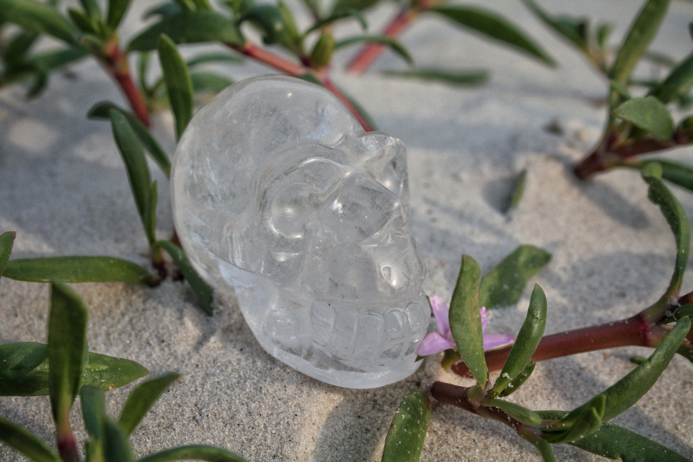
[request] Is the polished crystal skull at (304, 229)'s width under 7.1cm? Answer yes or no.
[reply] Yes
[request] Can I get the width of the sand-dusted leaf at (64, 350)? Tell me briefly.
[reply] Somewhere near 0.6cm.
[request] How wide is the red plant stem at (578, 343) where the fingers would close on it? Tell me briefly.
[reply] Best guess: 0.4cm.
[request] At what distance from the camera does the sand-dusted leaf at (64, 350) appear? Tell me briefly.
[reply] Depth: 12.8cm.
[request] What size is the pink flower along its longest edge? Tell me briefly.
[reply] Around 1.5cm, longest side.
